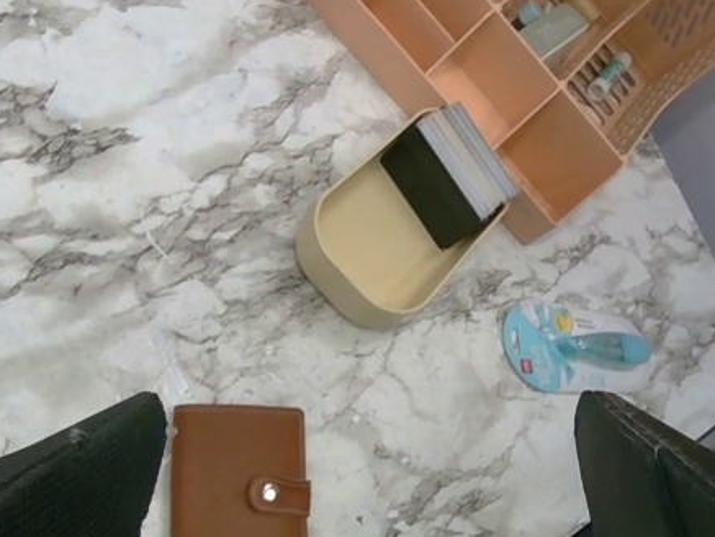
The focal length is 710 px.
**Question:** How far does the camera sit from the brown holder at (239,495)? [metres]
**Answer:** 0.404

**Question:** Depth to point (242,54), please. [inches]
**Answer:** 21.4

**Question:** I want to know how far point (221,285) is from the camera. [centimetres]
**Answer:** 46.5

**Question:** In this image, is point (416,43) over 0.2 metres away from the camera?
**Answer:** yes

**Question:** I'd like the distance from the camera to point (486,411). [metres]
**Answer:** 0.527

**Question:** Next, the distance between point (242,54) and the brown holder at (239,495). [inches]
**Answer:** 12.6

